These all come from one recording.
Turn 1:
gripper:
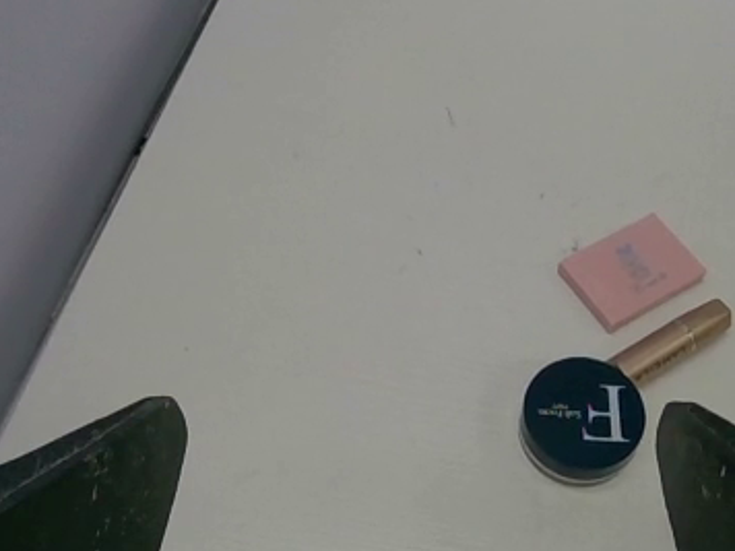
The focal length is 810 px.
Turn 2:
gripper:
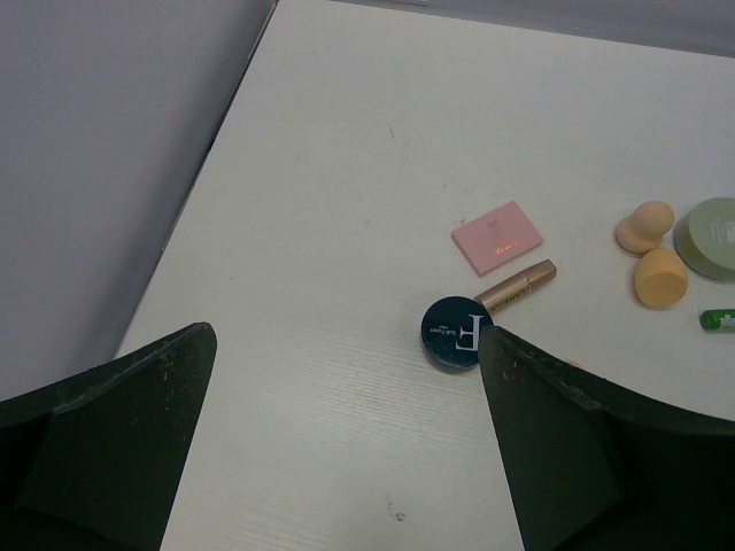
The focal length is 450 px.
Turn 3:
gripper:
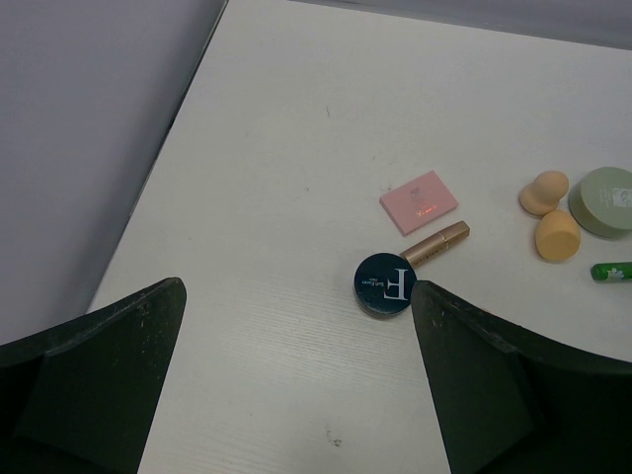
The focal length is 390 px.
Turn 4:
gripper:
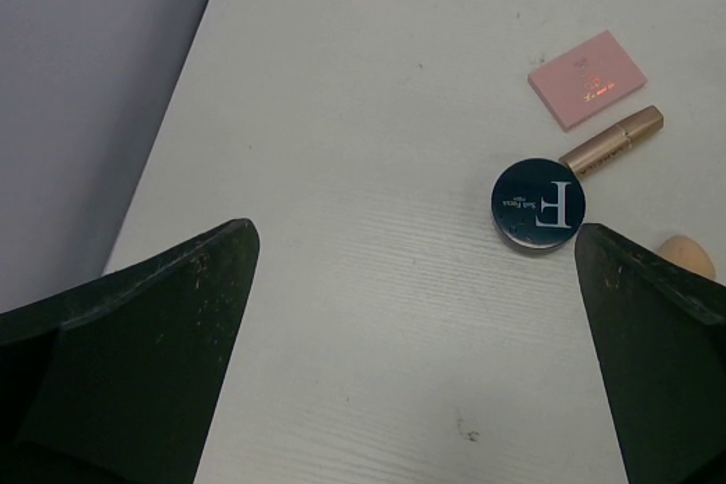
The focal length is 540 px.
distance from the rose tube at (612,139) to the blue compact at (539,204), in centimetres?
Roughly 7.3 cm.
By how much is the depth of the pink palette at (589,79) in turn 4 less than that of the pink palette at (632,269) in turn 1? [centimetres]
7.3 cm.
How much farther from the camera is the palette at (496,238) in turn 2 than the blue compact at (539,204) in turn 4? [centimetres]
7.0 cm.
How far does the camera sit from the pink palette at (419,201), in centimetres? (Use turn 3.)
Roughly 43.5 cm.
